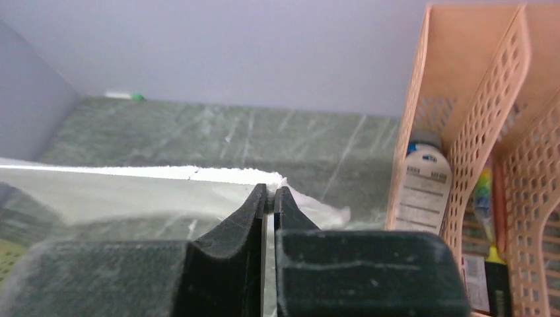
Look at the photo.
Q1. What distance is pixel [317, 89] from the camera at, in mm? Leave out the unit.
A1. 555

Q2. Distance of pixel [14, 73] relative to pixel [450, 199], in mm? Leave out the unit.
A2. 961

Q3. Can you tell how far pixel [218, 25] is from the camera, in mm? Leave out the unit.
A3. 489

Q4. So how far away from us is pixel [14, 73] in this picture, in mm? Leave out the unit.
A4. 679

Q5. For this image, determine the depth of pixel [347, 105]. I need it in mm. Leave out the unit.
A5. 569

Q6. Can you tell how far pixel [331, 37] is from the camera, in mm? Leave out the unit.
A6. 450

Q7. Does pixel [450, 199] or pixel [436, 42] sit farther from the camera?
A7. pixel [450, 199]

